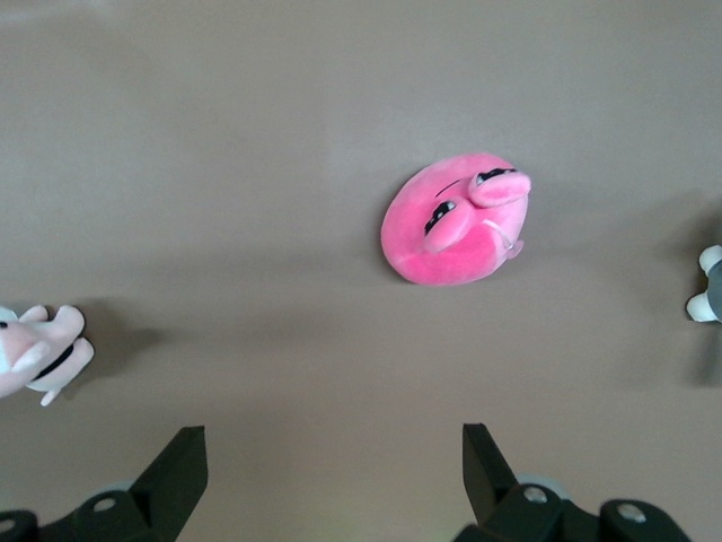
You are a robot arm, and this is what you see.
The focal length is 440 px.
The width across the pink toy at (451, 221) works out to 17.3 cm.
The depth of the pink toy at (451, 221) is 45.1 cm.
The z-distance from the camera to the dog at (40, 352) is 52.5 cm.
